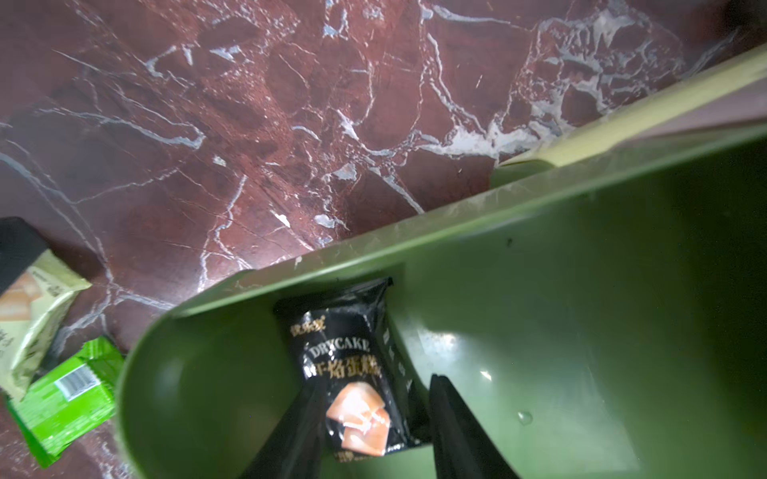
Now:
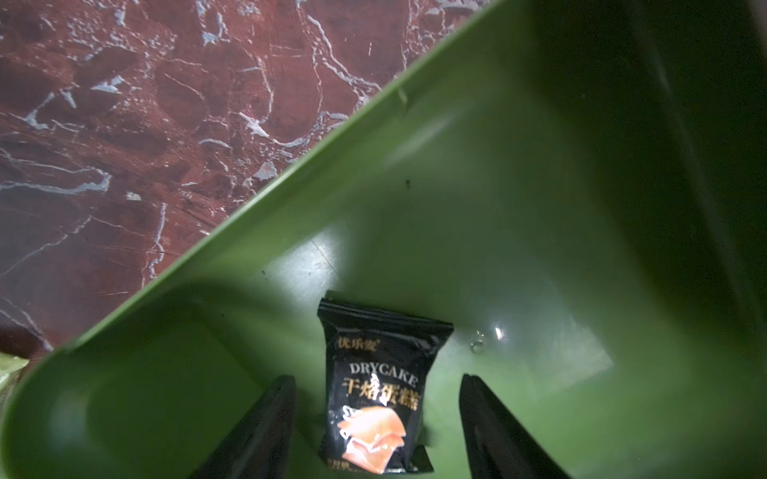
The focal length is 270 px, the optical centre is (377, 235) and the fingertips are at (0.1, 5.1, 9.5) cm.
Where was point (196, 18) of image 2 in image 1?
[323, 9]
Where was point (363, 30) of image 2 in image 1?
[477, 61]
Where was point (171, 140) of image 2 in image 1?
[268, 119]
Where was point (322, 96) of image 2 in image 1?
[420, 115]
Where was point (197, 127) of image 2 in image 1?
[294, 113]
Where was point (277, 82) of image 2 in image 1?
[380, 89]
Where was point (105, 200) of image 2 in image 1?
[194, 157]
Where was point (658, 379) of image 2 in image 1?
out of view
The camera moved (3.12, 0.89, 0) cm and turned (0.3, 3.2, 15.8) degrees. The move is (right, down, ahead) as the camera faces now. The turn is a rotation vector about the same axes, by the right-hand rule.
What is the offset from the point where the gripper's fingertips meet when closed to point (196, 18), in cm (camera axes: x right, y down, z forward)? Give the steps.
Match in image 1: (323, 9)
Lens distortion: small, but non-square pixels can throw off triangulation
Depth: about 15.2 cm
Right of the camera: about -10.2 cm
Down from the camera: about -11.5 cm
Offset = (right, down, depth) - fingertips = (-10.2, -11.5, 15.2) - (0.1, 5.1, 9.5) = (-10.3, -16.6, 5.7) cm
Is that point where the fingertips would close? no
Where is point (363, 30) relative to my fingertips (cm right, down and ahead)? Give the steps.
Match in image 1: (477, 61)
Lens distortion: small, but non-square pixels can throw off triangulation
Depth: about 16.4 cm
Right of the camera: about -0.8 cm
Down from the camera: about -11.7 cm
Offset = (right, down, depth) - fingertips = (-0.8, -11.7, 16.4) - (0.1, 5.1, 9.5) = (-0.9, -16.8, 6.9) cm
Is that point where the fingertips would close? no
